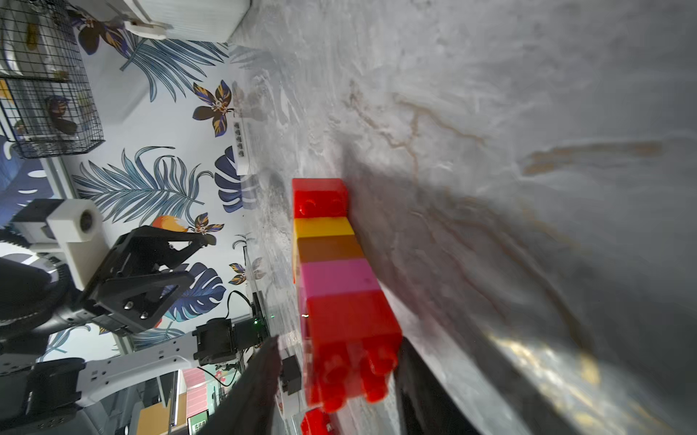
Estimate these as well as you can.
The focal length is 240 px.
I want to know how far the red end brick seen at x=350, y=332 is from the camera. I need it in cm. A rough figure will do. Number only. 8
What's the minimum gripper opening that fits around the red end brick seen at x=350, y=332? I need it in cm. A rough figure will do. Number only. 3
